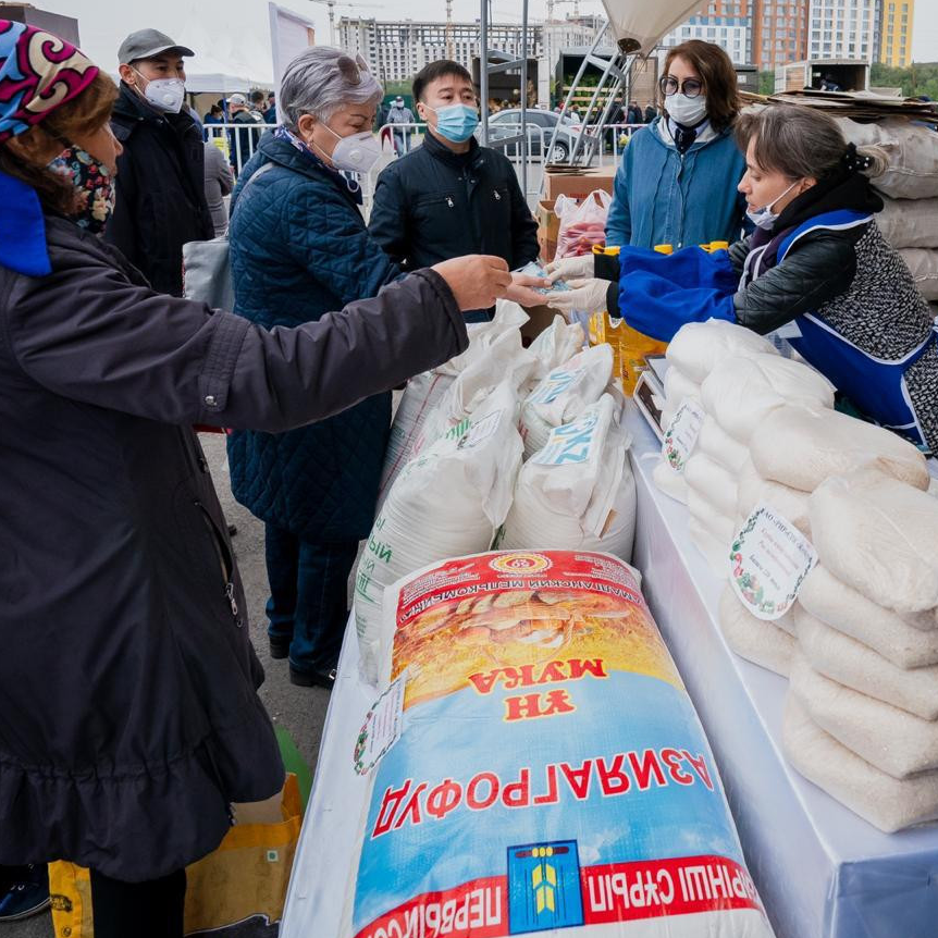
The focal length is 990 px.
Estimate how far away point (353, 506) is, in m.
2.704
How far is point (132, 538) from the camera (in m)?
1.544
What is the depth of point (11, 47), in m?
1.436
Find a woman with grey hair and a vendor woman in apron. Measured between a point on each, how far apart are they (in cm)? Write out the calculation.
Woman with grey hair: pixel (295, 286), depth ~ 260.2 cm
Vendor woman in apron: pixel (814, 292), depth ~ 226.5 cm
Gap across the image ~ 127.3 cm
Depth gap = 260.2 - 226.5 = 33.7 cm
Total distance = sqrt(gap across the image**2 + depth gap**2) = sqrt(127.3**2 + 33.7**2) = 131.7 cm
